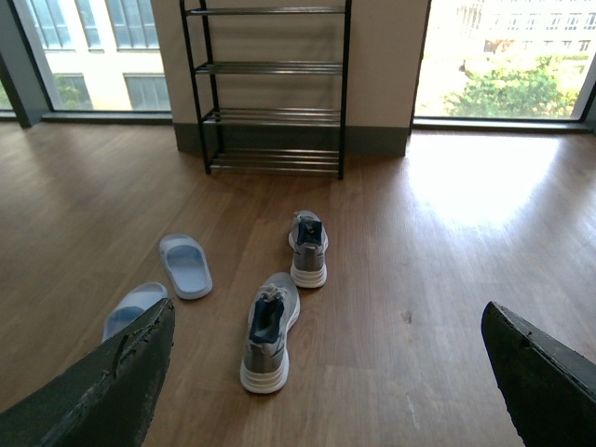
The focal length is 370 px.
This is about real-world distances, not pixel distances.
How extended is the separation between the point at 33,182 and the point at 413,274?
1.375m

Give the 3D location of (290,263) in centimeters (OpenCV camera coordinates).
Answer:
(-2.1, 9.0, 95.5)

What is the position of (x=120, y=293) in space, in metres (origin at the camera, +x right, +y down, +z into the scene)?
(-0.416, 0.154, 0.864)

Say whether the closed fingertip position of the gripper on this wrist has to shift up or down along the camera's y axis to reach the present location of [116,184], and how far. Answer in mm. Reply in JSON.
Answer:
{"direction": "up", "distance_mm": 180}

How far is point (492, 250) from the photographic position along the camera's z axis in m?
0.995

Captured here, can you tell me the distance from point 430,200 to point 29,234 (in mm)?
1246

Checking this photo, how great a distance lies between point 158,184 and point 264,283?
693 millimetres

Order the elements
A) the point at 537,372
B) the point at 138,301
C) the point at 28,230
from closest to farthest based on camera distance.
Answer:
the point at 537,372, the point at 138,301, the point at 28,230

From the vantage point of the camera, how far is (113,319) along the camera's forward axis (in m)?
0.777

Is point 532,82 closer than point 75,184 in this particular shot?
No

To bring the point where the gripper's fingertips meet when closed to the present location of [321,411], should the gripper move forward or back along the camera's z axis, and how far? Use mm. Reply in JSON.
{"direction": "forward", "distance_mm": 524}

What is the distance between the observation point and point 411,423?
603 mm

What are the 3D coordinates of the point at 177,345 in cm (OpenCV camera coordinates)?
(-24.1, 23.6, 73.8)

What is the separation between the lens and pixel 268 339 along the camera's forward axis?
61.9cm

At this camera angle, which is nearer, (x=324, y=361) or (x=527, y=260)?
(x=324, y=361)

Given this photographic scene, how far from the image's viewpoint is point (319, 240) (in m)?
0.817

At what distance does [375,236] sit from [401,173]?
46.8cm

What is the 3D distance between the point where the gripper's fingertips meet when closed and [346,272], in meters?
0.832

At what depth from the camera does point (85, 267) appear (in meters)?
0.942

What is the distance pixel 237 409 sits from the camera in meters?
0.629

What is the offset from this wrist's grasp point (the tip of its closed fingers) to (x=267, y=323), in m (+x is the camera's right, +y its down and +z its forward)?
(-0.060, 0.140, 0.531)

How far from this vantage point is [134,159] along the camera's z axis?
1.546 m

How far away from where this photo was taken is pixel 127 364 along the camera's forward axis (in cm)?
7.5

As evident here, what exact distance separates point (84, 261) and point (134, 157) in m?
0.726

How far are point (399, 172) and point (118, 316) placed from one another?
1084 millimetres

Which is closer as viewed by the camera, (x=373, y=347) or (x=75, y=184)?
(x=373, y=347)

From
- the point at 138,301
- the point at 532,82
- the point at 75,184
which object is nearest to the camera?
the point at 138,301
